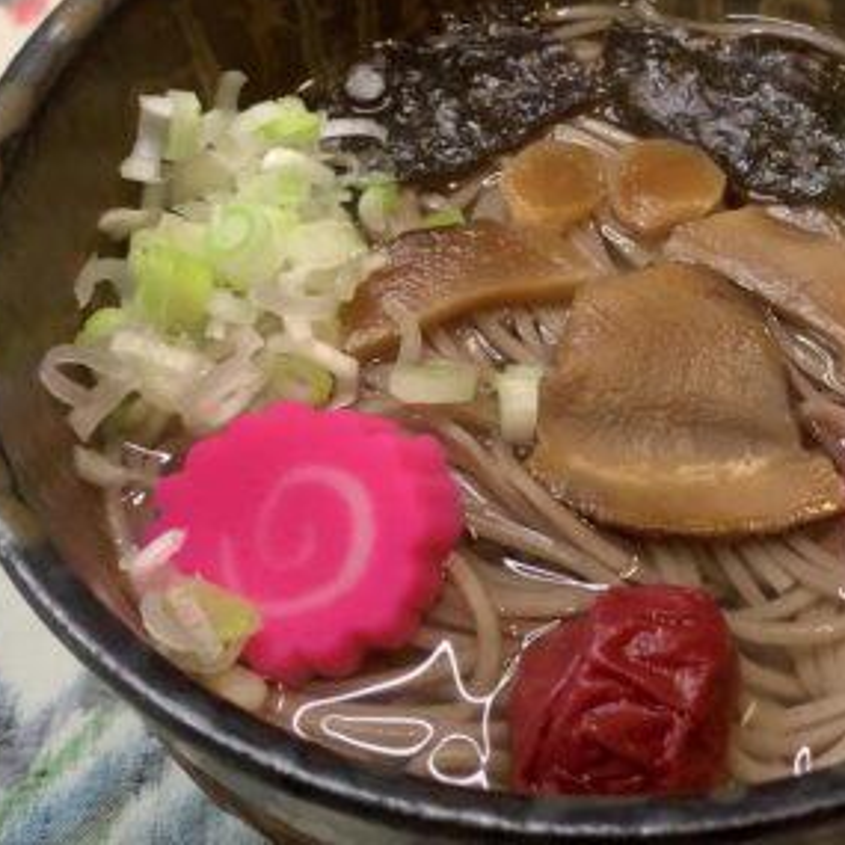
Width of the pink and white fish cake at x=315, y=532 greater than 2 cm?
A) Yes
B) No
A
To grasp the sliced shiitake mushroom at x=677, y=413, what opening width is needed?
A) 2 cm
B) 4 cm
B
What's the z-distance of the pink and white fish cake at x=315, y=532 from the camera?
A) 32 cm
B) 9 cm
C) 14 cm
D) 21 cm
A
How far does the sliced shiitake mushroom at x=677, y=413 lie from the point of view of this shot?
A) 20 cm
B) 34 cm
B
